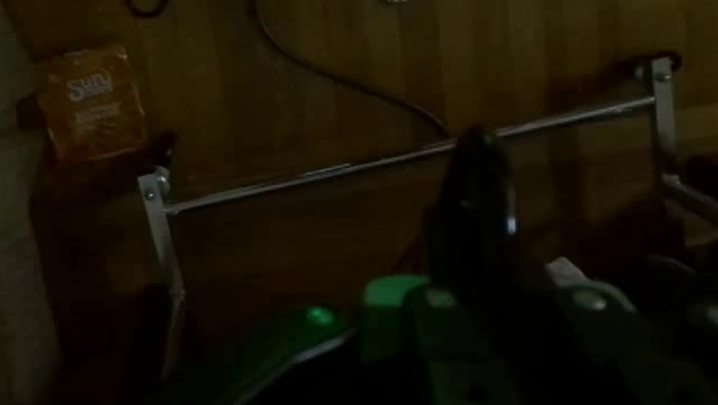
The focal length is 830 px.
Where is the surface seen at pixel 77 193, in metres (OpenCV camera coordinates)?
(-0.412, -0.013, 1.194)

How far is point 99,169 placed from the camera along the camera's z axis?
1.19 metres

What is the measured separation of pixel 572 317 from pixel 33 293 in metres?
1.06

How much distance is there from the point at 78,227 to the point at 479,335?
3.843ft

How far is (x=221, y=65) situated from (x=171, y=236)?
0.837 ft

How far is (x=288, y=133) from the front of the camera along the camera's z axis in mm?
1215

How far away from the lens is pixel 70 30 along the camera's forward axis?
44.37 inches

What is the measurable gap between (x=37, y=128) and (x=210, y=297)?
0.36 meters

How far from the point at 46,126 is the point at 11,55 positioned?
0.13 m

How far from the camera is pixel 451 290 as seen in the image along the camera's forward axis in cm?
13.3

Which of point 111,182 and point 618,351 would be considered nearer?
point 618,351

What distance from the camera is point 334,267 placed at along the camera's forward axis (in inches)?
50.77

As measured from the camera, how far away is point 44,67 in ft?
3.69

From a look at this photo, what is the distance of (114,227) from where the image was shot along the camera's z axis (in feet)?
3.99

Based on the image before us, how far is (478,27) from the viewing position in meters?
1.21

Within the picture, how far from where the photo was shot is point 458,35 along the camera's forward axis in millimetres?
1212

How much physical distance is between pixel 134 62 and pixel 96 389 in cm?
50.1

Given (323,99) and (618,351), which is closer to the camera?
(618,351)

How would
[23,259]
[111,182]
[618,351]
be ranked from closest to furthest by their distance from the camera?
[618,351] → [23,259] → [111,182]

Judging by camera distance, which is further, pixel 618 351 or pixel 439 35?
pixel 439 35

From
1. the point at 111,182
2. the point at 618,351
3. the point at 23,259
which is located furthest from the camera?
the point at 111,182

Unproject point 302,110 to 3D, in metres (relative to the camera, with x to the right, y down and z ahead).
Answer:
(-0.083, -0.135, 1.208)

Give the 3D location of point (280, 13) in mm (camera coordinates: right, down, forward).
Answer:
(-112, -268, 1163)
